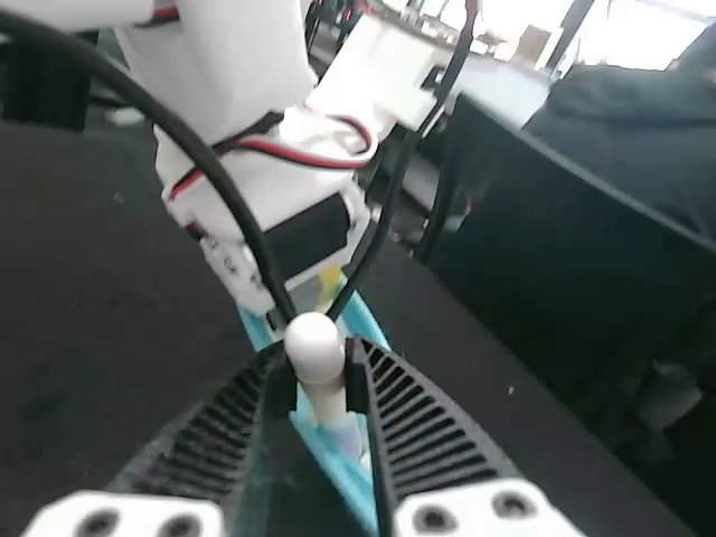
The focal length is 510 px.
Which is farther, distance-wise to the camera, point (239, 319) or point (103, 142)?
point (103, 142)

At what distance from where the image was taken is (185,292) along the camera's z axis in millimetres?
425

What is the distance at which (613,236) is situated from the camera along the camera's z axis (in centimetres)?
64.1

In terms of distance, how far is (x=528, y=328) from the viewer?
2.539ft

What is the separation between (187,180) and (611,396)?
0.778 metres

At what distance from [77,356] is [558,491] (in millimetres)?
371

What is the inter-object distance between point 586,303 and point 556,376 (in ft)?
0.449

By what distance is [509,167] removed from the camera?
0.705 meters

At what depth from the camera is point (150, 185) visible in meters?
0.546

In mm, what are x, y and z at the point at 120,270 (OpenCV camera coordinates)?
(-190, 6, 417)

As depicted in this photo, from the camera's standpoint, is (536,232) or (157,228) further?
(536,232)

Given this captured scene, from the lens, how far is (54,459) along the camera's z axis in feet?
0.893

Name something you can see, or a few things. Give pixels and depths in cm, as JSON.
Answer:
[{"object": "smooth marker", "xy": [314, 345], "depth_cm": 12.0}]

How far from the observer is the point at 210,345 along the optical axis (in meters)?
0.388

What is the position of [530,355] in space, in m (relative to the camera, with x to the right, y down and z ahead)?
(0.277, 0.143, 0.786)

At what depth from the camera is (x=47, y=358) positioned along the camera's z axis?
322 mm

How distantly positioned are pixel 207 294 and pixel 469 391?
25.2 cm

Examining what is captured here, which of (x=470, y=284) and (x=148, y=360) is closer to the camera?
(x=148, y=360)
